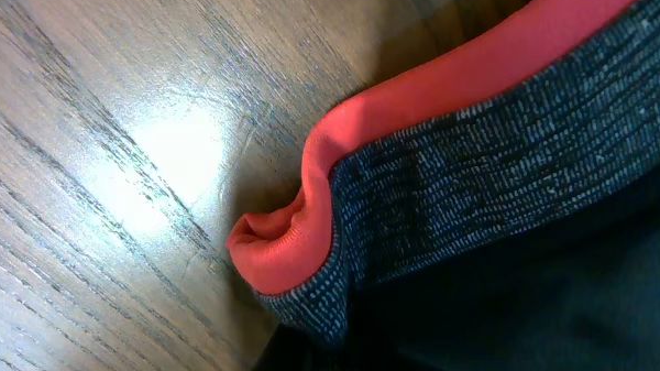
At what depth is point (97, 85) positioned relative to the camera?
3.05 inches

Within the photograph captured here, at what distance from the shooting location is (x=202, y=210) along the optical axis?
0.291ft

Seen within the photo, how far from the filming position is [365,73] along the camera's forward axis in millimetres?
82

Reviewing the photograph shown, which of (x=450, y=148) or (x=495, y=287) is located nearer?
(x=450, y=148)

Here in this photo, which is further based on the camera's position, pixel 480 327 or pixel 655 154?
pixel 480 327

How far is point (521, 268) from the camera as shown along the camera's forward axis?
3.85 inches

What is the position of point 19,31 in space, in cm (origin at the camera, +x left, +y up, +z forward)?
(6.4, 3.2, 7.3)

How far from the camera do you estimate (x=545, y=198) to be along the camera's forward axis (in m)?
0.084

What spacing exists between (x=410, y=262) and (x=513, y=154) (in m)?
0.036

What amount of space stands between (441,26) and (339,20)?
0.077 feet

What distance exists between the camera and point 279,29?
0.077 meters

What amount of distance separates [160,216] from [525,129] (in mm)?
87

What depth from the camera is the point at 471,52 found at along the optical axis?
0.243ft

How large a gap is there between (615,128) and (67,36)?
0.119 meters

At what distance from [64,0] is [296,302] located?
0.078m

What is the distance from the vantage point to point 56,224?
8.6cm

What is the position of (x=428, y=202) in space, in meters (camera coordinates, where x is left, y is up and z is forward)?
(-0.023, -0.004, 0.084)

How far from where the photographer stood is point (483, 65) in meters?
0.074

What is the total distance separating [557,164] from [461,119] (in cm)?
2.6

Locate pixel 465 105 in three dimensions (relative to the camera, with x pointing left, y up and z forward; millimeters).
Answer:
(-29, 17, 75)
